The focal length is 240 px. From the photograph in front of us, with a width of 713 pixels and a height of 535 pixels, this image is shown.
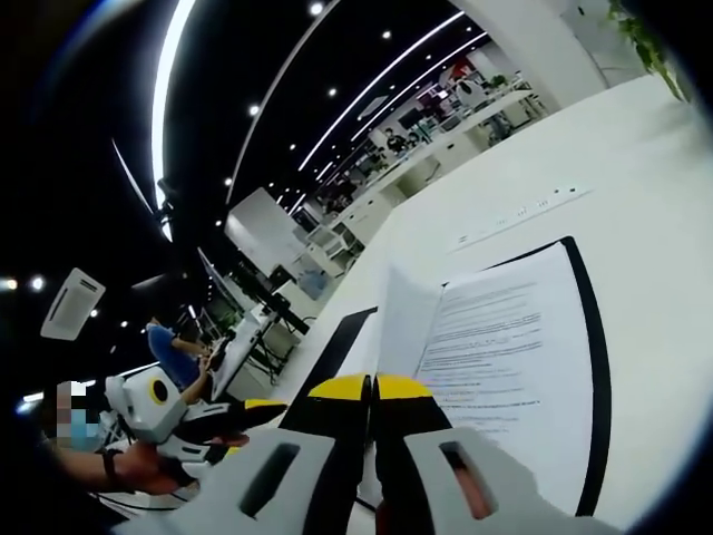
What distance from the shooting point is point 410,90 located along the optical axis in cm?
474.3

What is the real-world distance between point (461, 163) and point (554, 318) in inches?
85.86

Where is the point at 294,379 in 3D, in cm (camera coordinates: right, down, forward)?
(-16.3, 24.6, 48.7)

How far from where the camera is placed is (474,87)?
110.95 inches

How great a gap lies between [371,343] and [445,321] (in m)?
0.145

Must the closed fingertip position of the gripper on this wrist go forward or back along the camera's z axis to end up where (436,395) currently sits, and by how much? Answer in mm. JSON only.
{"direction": "forward", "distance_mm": 78}

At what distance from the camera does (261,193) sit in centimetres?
465.3

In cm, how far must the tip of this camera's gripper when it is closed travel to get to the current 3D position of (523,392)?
12.5

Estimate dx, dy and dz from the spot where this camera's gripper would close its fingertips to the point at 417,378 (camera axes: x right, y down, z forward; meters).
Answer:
(0.054, 0.056, 0.115)

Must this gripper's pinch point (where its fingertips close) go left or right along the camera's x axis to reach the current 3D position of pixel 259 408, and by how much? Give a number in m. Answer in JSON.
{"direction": "left", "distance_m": 0.121}

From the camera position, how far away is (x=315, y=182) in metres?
5.399

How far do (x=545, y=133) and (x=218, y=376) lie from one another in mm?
1194

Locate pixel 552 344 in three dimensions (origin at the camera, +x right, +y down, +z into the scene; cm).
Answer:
(15.6, 6.0, 14.4)

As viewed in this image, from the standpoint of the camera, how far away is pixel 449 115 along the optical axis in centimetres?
330.3

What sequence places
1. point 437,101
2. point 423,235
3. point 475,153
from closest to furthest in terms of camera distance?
point 423,235
point 475,153
point 437,101

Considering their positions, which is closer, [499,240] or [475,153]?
[499,240]

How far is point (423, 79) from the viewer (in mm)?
4571

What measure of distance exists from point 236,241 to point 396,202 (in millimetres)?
3634

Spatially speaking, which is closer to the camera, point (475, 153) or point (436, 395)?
point (436, 395)

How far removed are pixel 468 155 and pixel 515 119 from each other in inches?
112.89

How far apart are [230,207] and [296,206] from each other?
1.590m

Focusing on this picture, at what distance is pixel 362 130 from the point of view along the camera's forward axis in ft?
17.059

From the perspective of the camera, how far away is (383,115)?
506.3 cm

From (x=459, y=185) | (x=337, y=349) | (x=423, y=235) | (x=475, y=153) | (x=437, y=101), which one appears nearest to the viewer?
(x=337, y=349)

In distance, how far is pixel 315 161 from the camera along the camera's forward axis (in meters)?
5.231

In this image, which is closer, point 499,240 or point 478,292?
point 478,292

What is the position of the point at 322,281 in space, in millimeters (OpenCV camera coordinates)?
(-740, 147, 4030)
